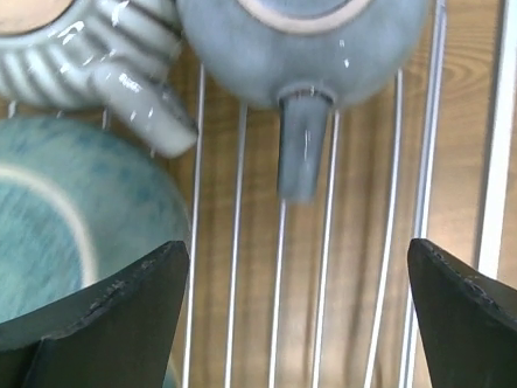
Along the gripper's forward direction, how far do the fingertips have left to the teal mug at (19, 229)? Use m.
around 0.007 metres
How far past the fingertips, in the pointing direction, is the ribbed grey-white mug at (35, 25)? Use m.
around 0.060 metres
Quick one: lateral offset from the jaws to the teal mug at (19, 229)? Use m.
0.093 metres left
Current distance from fingertips to the grey mug at (304, 13)? Use m.
around 0.075 metres
L/R offset to the ribbed grey-white mug at (35, 25) from the tips? Use m.
0.086 metres left
